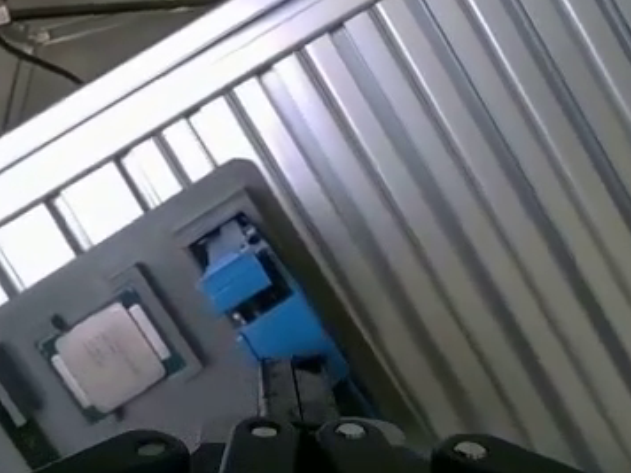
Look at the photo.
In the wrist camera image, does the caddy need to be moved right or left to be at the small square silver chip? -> Left
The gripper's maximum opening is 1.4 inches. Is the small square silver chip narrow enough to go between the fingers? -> No
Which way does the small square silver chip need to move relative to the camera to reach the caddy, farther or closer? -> Closer
